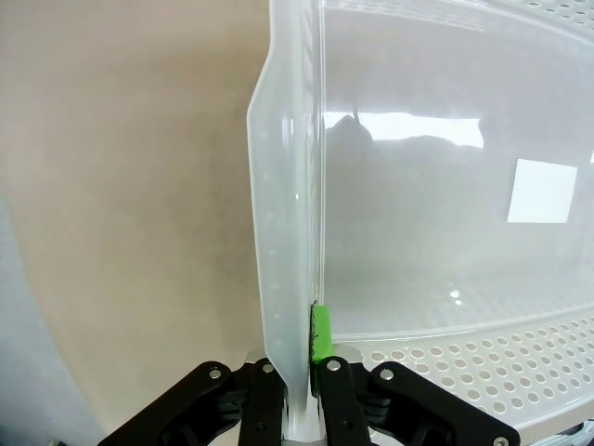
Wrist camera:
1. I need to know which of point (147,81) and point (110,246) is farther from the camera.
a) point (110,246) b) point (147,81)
a)
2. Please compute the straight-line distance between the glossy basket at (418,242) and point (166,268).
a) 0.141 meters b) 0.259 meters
a)
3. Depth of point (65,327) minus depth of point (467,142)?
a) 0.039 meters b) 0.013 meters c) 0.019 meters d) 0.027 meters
a)
